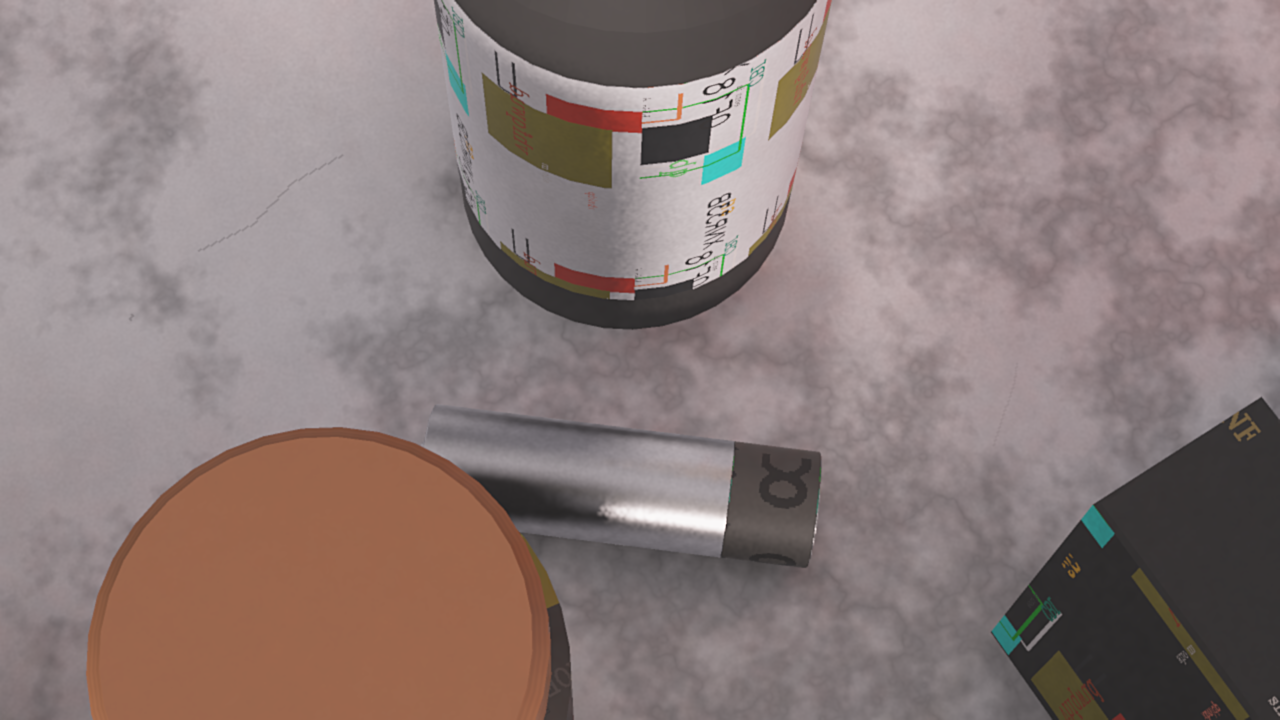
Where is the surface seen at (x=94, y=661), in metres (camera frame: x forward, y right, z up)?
(0.241, -0.065, -0.036)

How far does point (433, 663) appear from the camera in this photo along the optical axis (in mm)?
241

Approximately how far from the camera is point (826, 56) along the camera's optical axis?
405 millimetres

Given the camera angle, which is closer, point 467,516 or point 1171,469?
point 467,516

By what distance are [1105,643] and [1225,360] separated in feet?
0.301

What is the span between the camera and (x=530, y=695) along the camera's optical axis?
9.45 inches

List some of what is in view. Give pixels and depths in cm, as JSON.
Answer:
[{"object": "battery", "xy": [638, 484], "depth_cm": 35.0}]

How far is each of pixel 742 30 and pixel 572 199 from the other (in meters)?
0.057

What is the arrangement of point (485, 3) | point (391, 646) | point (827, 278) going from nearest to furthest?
1. point (391, 646)
2. point (485, 3)
3. point (827, 278)

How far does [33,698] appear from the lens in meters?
0.356

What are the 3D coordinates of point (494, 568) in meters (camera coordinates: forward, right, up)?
(0.245, -0.018, -0.025)

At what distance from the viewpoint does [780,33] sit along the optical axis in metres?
0.295

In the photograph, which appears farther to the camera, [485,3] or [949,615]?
[949,615]

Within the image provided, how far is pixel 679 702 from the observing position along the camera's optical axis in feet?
1.174

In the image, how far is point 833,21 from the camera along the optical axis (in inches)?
16.05

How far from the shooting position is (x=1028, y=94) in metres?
0.403

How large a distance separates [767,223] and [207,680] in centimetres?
16.1

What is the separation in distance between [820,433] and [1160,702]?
93mm
